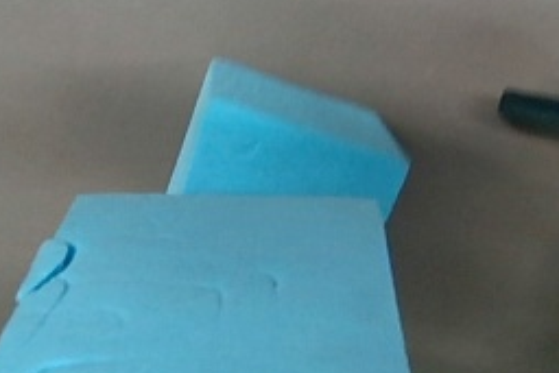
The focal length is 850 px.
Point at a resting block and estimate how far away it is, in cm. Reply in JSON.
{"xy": [291, 147], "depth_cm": 20.7}
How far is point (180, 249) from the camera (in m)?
0.16
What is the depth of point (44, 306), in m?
0.14
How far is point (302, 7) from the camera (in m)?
0.28
